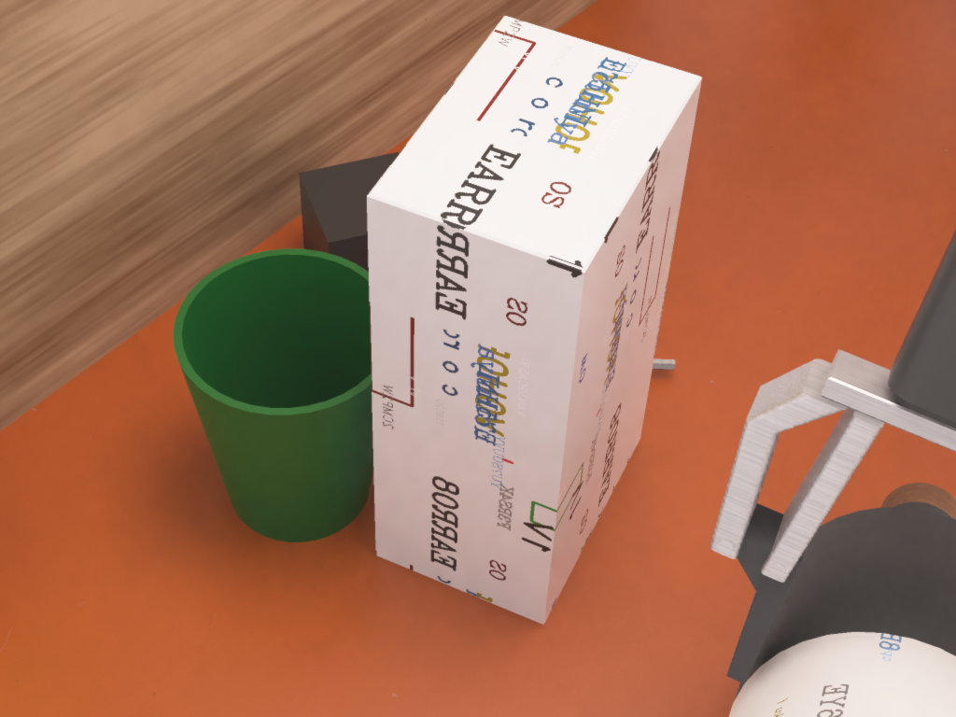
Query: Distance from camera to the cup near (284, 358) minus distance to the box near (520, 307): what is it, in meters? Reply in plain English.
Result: Relative to the box near (520, 307), the cup near (284, 358) is further back by 0.142 metres.
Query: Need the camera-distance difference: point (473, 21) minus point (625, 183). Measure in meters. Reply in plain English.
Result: Point (473, 21) sits deeper in the scene than point (625, 183), by 0.280 metres.
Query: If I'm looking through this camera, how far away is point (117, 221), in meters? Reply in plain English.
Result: Along the camera's viewing axis, point (117, 221) is 0.630 metres out.
